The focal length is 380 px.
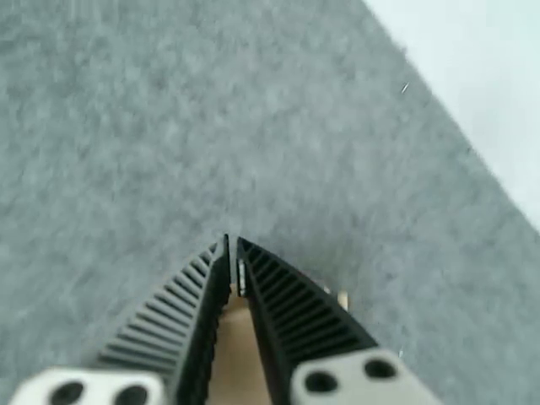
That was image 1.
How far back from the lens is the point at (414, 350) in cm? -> Looks like 20.6 cm.
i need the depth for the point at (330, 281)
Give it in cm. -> 19.8 cm, roughly.
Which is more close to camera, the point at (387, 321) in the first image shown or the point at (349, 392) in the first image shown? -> Should be the point at (349, 392) in the first image shown.
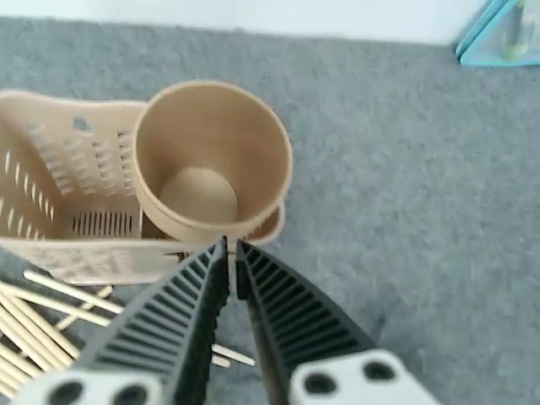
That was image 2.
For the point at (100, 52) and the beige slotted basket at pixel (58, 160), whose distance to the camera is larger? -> It's the point at (100, 52).
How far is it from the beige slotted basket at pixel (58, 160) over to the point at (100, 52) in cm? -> It's about 17.3 cm.
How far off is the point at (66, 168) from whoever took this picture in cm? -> It's 26.3 cm away.
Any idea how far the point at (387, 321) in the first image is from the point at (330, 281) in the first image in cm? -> Best guess: 3.9 cm.
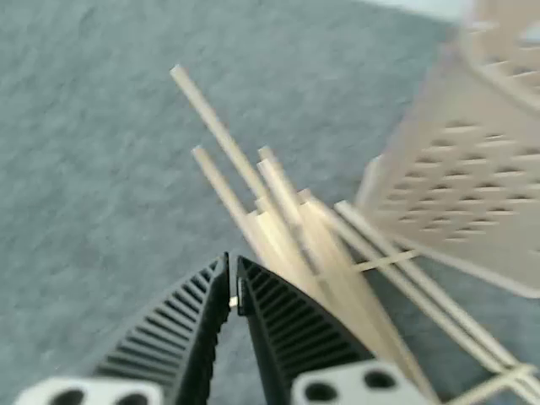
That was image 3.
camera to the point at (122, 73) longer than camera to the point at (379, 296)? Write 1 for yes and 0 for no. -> 1
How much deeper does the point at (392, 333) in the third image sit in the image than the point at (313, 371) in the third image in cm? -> Just about 15.2 cm.
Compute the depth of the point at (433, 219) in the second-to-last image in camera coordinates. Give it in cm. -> The camera is 39.1 cm from the point at (433, 219) in the second-to-last image.
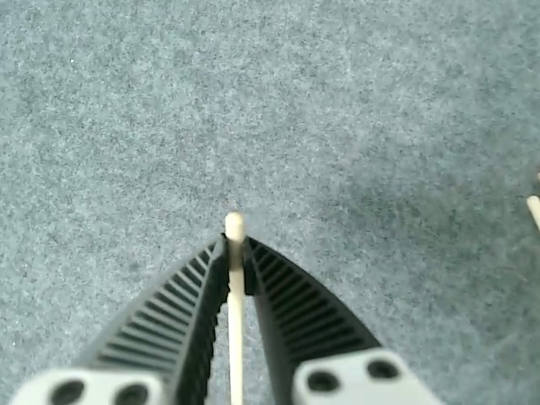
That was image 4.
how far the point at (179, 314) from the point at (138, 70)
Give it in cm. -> They're about 19.5 cm apart.
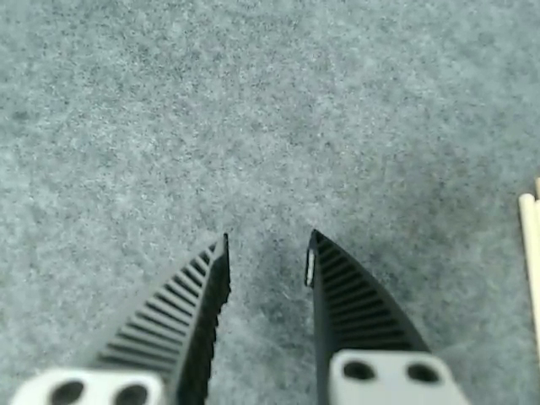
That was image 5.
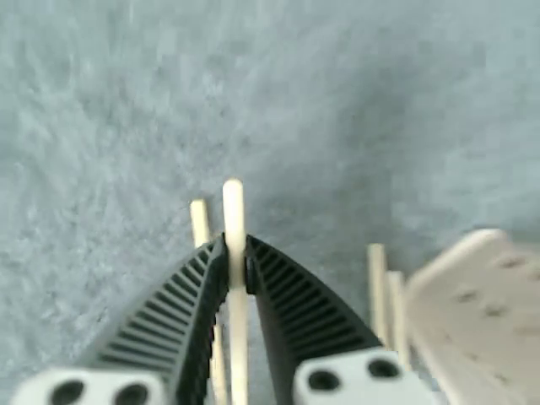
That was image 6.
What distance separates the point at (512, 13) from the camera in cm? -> Maybe 18.5 cm.
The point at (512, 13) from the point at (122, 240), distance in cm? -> Close to 21.2 cm.
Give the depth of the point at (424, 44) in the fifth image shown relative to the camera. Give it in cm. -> I'd estimate 18.0 cm.
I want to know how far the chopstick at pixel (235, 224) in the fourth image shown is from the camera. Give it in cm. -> 13.4 cm.
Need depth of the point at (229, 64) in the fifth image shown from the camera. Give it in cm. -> Looks like 17.3 cm.
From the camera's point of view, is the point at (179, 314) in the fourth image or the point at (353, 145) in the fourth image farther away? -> The point at (353, 145) in the fourth image is the farther one.
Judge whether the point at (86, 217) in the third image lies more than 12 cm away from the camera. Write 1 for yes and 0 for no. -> 1
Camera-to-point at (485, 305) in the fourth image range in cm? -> Maybe 19.7 cm.
